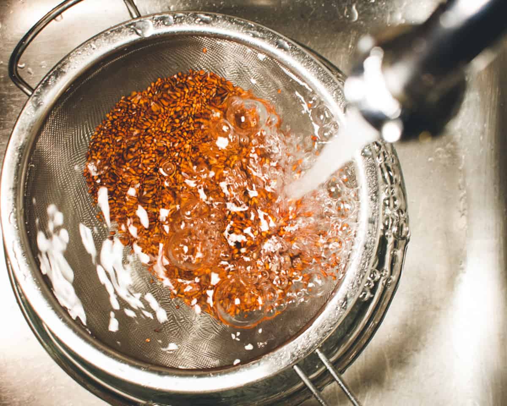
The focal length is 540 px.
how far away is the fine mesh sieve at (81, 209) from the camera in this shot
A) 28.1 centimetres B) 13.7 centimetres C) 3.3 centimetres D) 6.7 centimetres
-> A
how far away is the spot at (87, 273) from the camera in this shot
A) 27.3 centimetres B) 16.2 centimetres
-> A
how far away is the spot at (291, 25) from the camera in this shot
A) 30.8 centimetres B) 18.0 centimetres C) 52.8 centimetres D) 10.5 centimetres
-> A
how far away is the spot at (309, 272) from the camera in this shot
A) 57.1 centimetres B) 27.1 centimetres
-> B
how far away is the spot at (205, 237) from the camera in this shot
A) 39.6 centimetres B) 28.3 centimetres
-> B
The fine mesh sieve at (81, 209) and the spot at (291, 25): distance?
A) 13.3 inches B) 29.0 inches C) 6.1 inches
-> C
